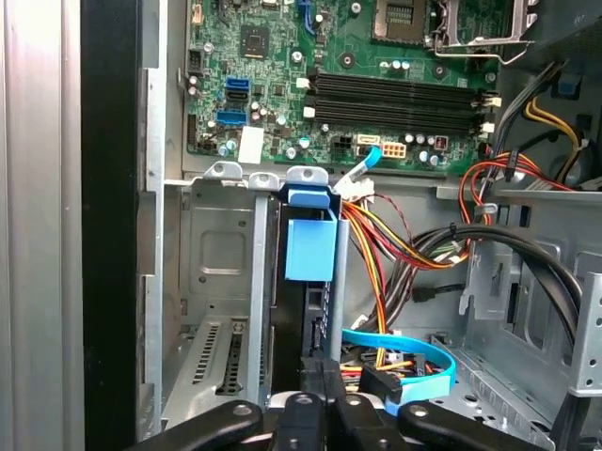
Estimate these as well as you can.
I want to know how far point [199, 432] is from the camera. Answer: 9.4 centimeters
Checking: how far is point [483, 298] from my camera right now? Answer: 27.6 centimeters
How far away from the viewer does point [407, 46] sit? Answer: 28.8 centimeters
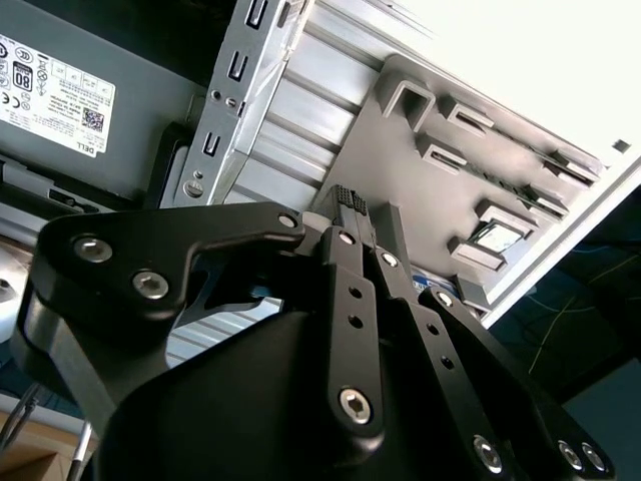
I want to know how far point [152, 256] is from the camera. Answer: 7.8 centimeters
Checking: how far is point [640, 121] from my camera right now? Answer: 33.2 centimeters
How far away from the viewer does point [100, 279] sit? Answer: 6.8 centimeters
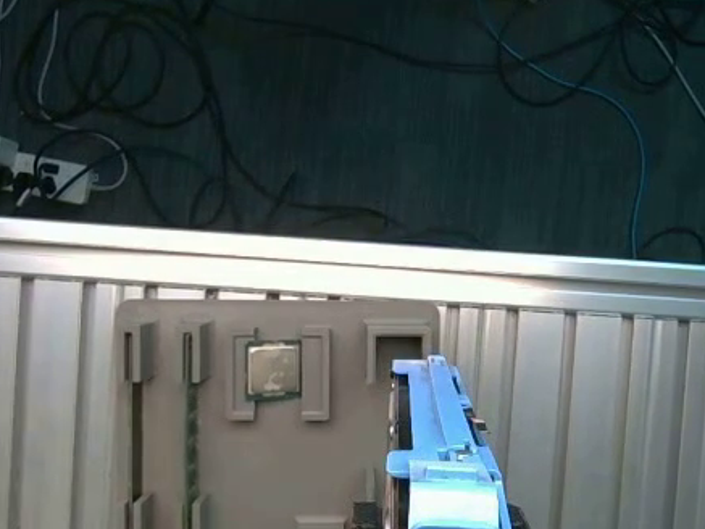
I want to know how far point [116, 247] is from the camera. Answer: 42.6 centimeters
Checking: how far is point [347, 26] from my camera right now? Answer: 122.7 centimeters
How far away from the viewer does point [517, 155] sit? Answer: 121.5 centimeters
